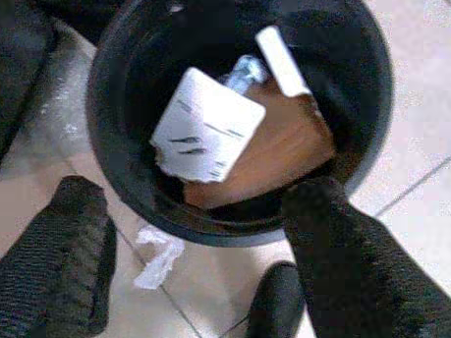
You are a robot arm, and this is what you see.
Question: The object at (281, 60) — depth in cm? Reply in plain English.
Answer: 40.6 centimetres.

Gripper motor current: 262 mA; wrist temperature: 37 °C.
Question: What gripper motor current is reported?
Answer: The reported gripper motor current is 262 mA.

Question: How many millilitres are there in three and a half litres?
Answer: There are 3,500 millilitres in three and a half litres.

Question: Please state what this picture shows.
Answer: The picture shows a black round container on a tiled floor, holding a brown piece of material, a white piece with dark markings and other small items.

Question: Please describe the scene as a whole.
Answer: A dark, round container stands on a light tiled floor and is viewed from above, with several discarded-looking items inside it. A crumpled white piece of material lies on the floor beside the container. Two dark, textured gripper fingers extend into the view from the lower part of the image.

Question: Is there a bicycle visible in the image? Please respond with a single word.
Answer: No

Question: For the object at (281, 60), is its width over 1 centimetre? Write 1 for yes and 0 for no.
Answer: 1

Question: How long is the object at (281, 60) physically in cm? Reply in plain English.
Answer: Around 7.6 centimetres, longest side.

